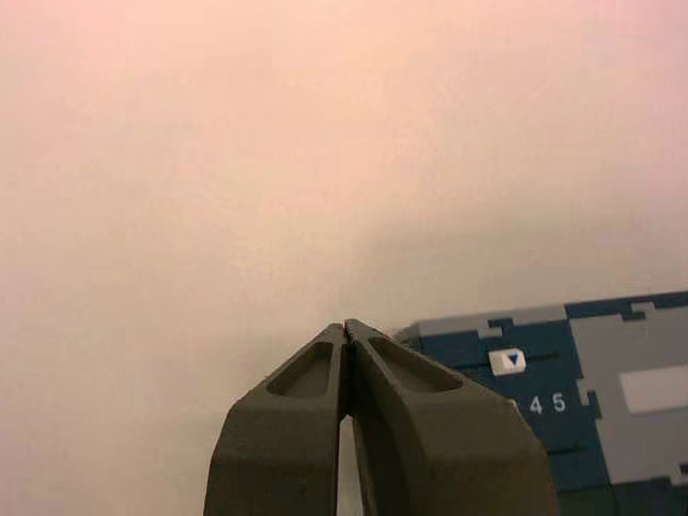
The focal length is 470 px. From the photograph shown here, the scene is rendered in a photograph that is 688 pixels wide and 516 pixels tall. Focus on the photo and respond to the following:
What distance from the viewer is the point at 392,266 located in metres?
0.414

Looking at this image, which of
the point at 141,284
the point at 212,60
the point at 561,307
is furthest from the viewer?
the point at 212,60

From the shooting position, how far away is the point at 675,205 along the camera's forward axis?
1.501ft

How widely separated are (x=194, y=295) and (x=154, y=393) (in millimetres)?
86

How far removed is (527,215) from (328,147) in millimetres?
196

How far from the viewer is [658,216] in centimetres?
45.2

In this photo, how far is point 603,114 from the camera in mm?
484

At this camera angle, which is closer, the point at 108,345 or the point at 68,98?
the point at 108,345

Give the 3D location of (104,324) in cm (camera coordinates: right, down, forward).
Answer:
(-20.0, 5.5, 37.5)

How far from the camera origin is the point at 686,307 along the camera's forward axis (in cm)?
33.6

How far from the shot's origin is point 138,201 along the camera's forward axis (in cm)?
41.1

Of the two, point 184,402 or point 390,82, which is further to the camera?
point 390,82

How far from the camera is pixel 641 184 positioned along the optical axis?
1.515 ft

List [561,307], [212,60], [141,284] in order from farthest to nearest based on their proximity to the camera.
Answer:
[212,60] > [141,284] > [561,307]

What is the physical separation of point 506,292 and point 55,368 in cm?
38.4

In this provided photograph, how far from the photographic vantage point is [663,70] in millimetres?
508

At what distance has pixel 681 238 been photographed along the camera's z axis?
447mm

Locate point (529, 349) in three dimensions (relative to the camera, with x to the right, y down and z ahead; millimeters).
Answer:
(121, 61, 314)

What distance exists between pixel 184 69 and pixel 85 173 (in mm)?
144

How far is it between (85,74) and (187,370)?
1.036 feet

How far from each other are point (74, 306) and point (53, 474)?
13.1cm

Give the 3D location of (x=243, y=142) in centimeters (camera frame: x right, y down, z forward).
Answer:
(-9.7, -11.1, 43.9)
